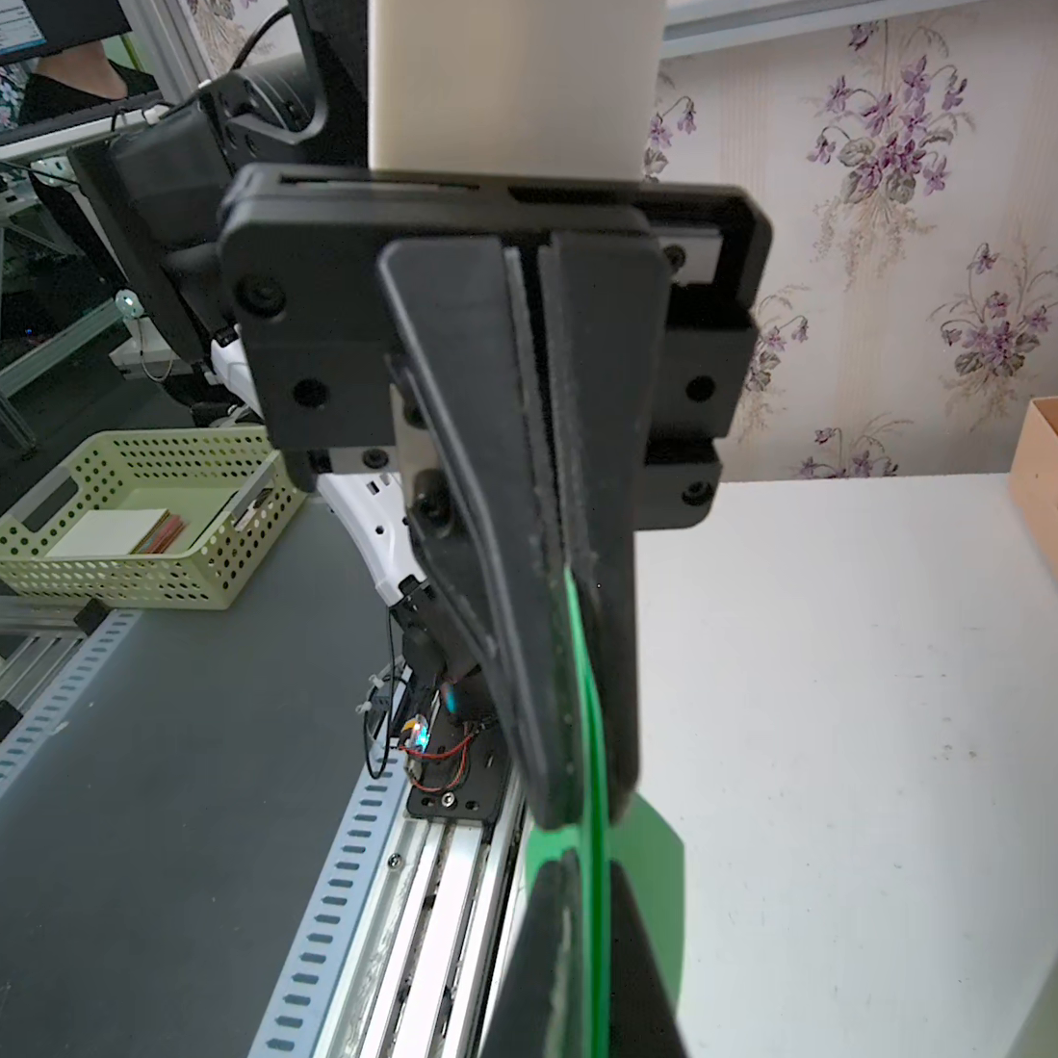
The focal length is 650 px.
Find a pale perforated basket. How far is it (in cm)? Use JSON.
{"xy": [211, 476], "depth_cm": 81.6}
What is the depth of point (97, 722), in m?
0.594
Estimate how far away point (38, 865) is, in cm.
50.0
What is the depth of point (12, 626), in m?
0.695
